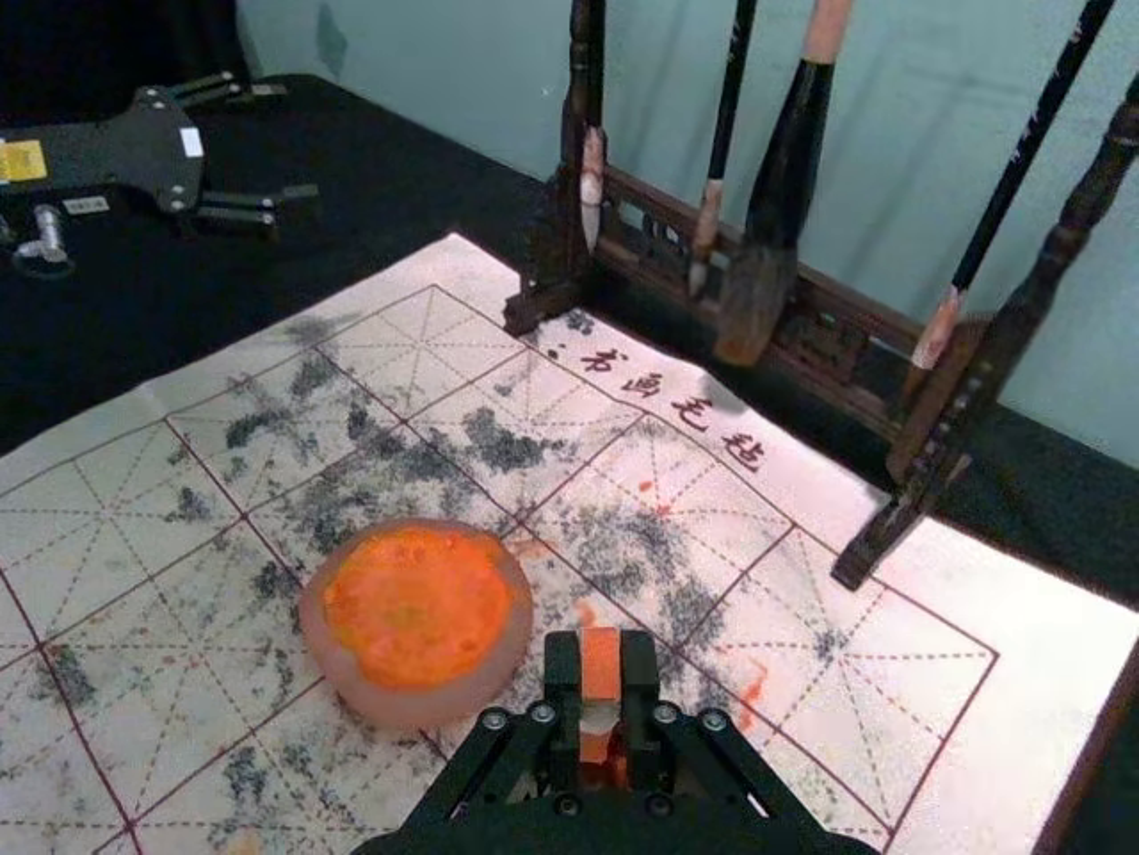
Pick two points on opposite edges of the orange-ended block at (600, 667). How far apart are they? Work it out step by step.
Real size ≈ 1.6 cm
Endpoints: (599, 627), (602, 700)
Size in pixels = √((602 − 599)² + (700 − 627)²) = 73 px
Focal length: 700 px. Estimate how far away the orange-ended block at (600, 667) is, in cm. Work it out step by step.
Depth = focal length × real size ÷ size in pixels = 700 × 1.6 ÷ 73 = 15.3 cm
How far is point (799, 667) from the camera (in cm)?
29.5
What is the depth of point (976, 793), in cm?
26.3
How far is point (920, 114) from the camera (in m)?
0.369
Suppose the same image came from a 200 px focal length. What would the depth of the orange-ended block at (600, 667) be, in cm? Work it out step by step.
Depth = focal length × real size ÷ size in pixels = 200 × 1.6 ÷ 73 = 4.4 cm
